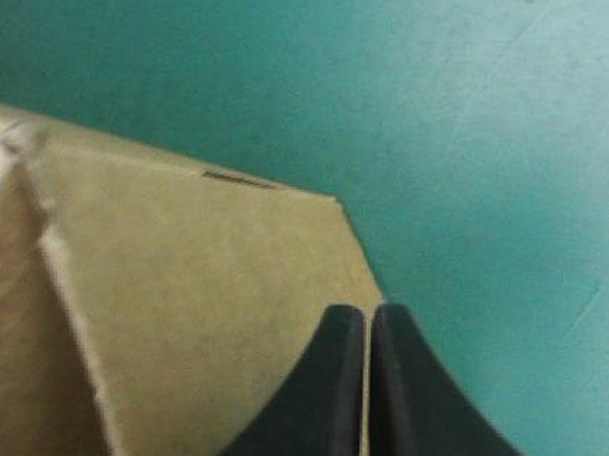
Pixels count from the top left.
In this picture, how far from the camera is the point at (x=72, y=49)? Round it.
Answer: 12 in.
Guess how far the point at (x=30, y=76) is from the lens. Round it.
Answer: 12 in.
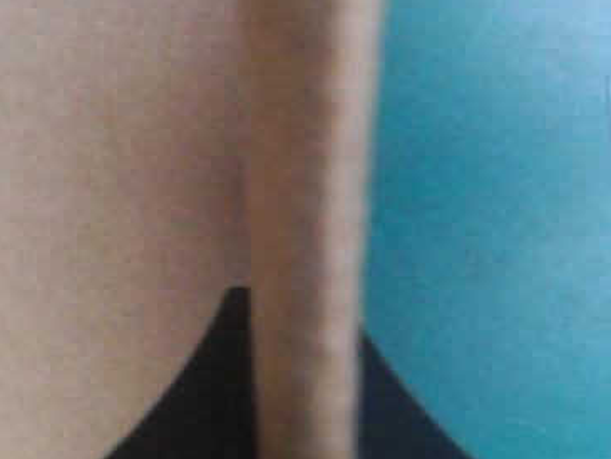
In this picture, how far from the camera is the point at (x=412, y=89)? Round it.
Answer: 6 in.
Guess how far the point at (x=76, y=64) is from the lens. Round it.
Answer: 6 in.
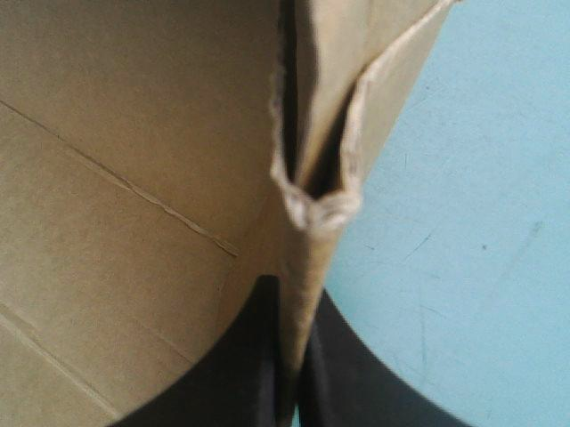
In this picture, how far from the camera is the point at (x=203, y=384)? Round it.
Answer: 3 in.
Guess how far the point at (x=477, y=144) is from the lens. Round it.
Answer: 12 in.
